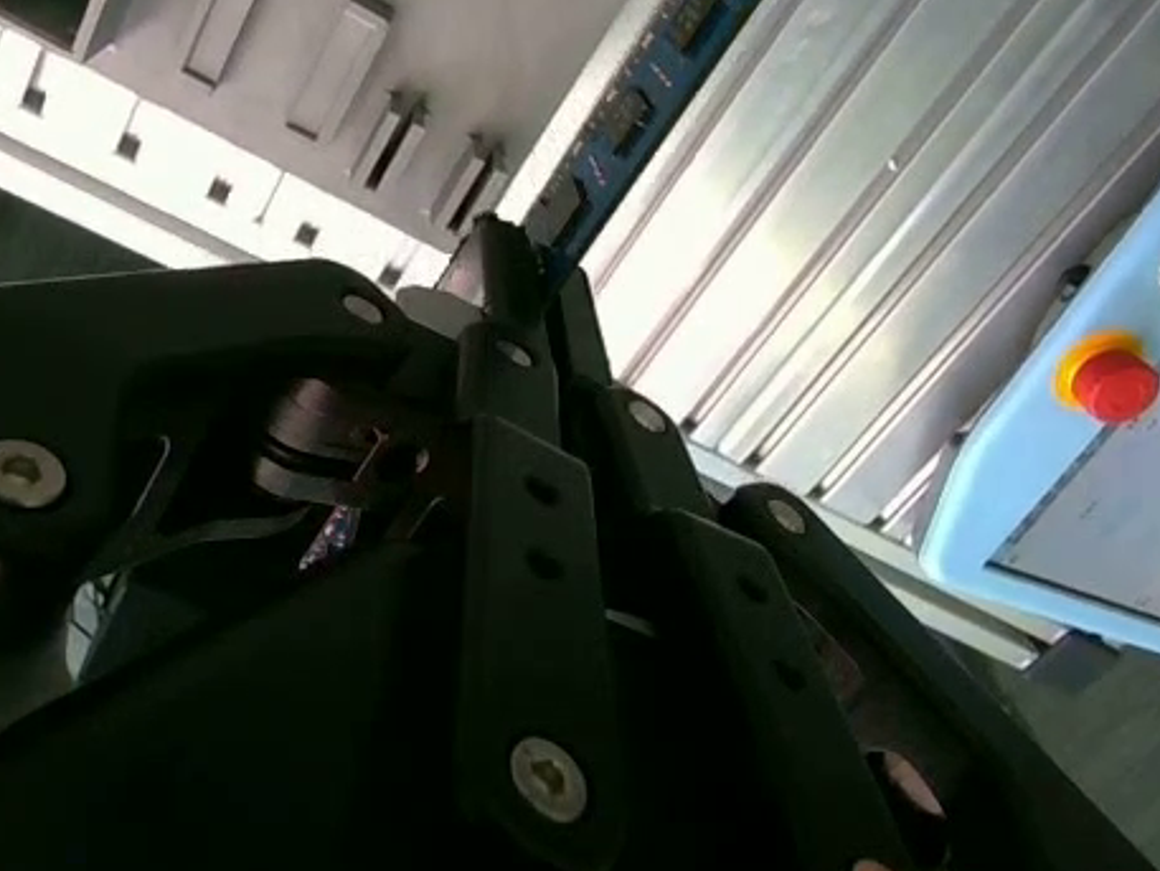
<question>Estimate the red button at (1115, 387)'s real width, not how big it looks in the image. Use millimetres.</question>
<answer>about 27 millimetres</answer>
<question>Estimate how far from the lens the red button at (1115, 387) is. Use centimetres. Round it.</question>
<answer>about 40 centimetres</answer>
